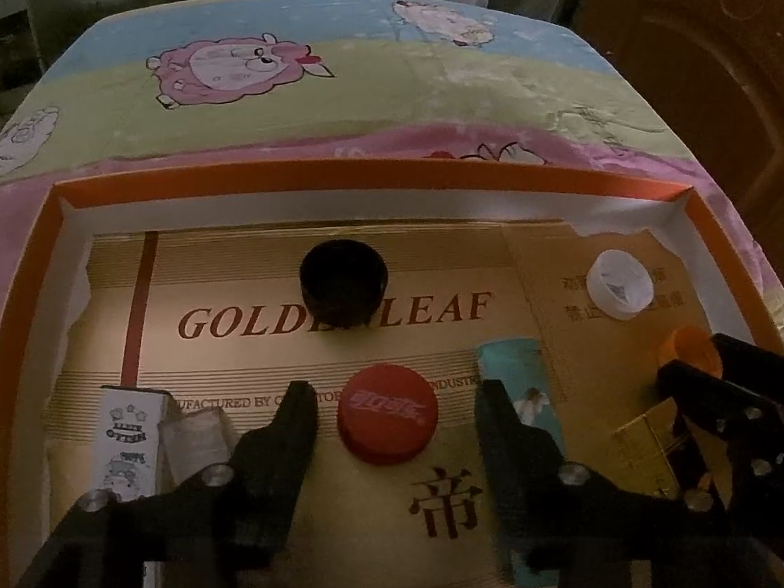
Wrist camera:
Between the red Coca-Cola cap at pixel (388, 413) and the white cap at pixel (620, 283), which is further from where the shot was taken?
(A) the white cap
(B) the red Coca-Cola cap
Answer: (A) the white cap
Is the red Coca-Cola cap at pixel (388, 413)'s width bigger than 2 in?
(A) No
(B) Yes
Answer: (A) No
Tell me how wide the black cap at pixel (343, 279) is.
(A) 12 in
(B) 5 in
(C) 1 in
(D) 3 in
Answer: (C) 1 in
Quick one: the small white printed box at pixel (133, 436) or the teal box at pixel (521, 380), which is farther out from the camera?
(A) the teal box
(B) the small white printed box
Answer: (A) the teal box
